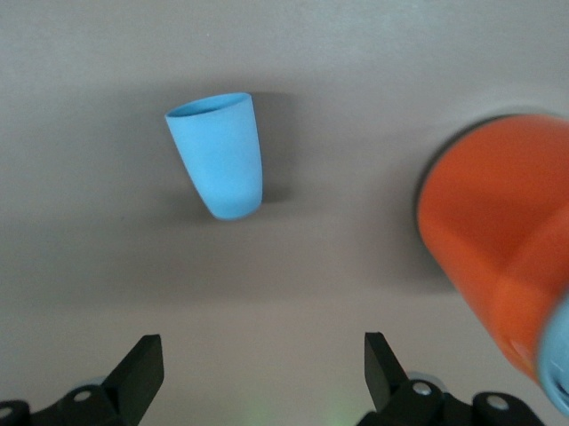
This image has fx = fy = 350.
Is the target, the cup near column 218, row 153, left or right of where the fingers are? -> left
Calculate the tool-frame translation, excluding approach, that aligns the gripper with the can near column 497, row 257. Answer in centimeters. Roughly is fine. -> right 15 cm, then up 2 cm
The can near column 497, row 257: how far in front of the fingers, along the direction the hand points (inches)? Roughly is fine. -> about 3 in
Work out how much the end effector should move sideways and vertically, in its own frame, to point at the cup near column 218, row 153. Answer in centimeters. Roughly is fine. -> left 5 cm, then up 10 cm
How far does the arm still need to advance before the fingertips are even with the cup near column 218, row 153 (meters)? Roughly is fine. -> about 0.15 m
